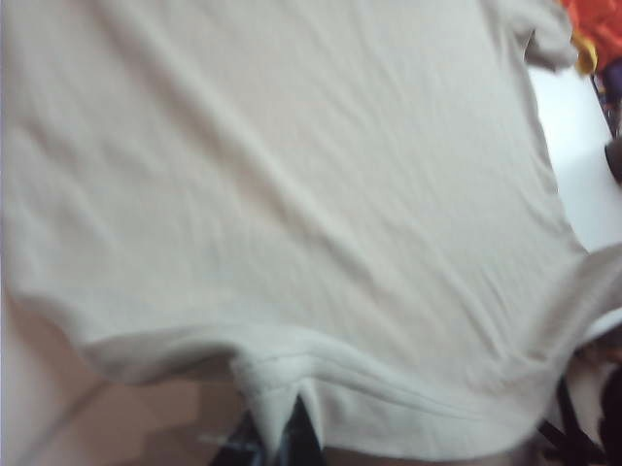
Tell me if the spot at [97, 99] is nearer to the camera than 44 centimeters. yes
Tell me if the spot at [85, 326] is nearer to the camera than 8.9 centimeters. no
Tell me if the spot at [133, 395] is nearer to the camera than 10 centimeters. no
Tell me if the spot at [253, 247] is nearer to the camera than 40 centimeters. yes
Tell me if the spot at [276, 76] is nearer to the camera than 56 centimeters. yes
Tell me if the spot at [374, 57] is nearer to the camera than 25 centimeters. no
